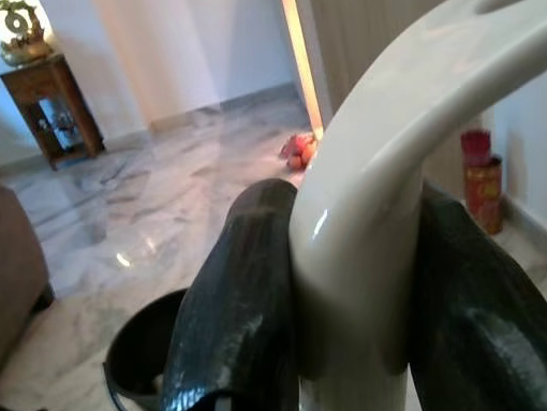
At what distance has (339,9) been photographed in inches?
42.35

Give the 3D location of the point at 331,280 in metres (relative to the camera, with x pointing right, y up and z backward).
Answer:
(0.008, -0.011, -0.062)

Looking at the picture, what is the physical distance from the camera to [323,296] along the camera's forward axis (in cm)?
6.4

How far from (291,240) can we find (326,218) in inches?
0.43

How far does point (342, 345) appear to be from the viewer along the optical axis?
0.068 meters

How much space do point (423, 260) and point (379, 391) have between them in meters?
0.027

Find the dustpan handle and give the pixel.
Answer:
(396, 176)

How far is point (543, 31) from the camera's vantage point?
7.5 cm

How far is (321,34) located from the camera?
111.9 centimetres

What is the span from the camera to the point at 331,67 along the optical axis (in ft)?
3.831

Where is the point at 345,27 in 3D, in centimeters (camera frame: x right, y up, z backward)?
(18.6, 45.7, -110.3)

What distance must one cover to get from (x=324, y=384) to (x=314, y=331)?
0.013 meters

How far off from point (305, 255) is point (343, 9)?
3.742 feet

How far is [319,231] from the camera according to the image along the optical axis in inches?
2.41

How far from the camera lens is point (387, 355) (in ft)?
0.230
